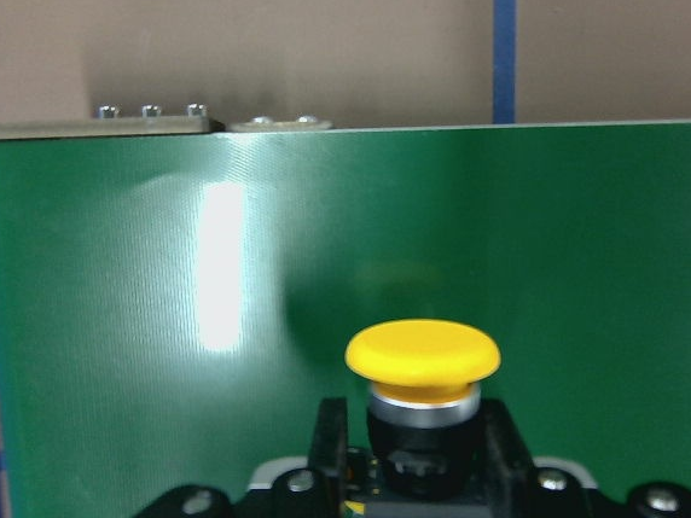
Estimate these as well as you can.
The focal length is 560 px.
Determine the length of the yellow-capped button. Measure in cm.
4.0
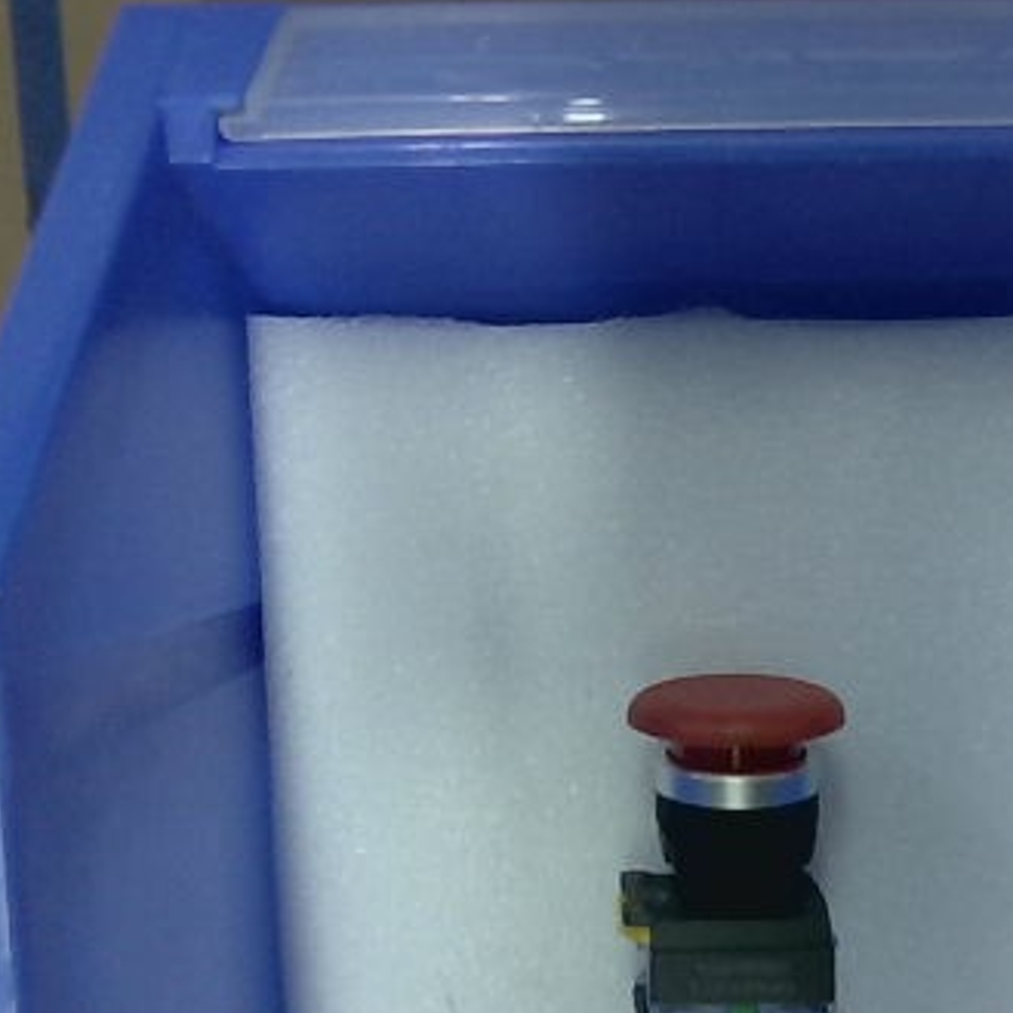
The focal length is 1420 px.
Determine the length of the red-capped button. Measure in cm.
3.7
